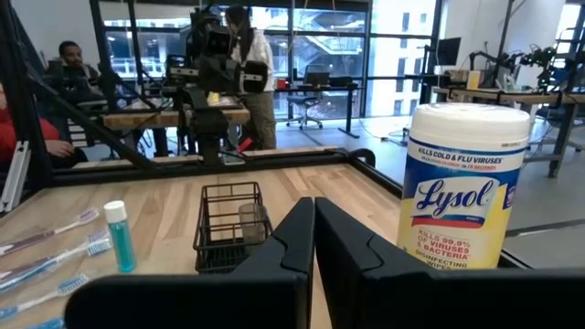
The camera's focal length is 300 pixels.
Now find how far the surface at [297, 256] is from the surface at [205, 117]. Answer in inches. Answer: 26.2 inches
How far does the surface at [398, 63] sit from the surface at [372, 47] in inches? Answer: 21.5 inches
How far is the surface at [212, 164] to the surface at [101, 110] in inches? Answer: 51.3 inches
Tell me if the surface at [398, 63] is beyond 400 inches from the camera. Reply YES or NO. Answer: NO
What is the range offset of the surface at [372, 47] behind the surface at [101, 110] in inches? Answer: 122.4 inches
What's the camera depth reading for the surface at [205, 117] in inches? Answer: 27.1 inches
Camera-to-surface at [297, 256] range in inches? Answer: 2.5 inches
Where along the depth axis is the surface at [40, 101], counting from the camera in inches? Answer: 23.5 inches
